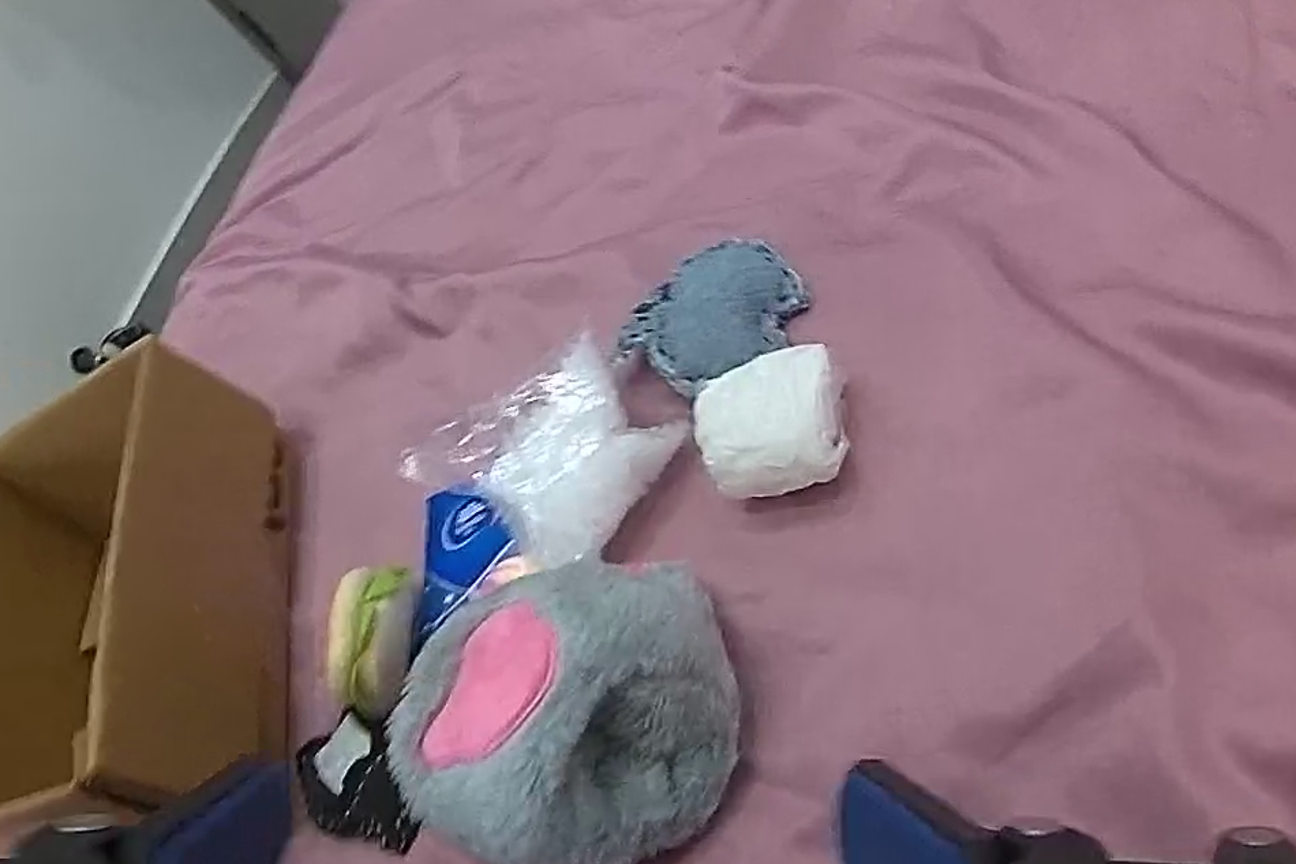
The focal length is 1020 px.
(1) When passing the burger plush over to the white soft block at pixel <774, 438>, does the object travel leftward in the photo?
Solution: No
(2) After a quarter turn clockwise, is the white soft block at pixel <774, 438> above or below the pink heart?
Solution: Below
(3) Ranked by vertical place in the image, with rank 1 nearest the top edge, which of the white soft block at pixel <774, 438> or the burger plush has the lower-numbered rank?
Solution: The white soft block
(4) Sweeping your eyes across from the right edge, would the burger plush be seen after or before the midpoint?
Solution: After
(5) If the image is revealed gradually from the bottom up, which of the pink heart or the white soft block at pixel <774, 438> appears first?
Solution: The pink heart
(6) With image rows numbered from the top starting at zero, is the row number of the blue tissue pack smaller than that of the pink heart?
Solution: Yes
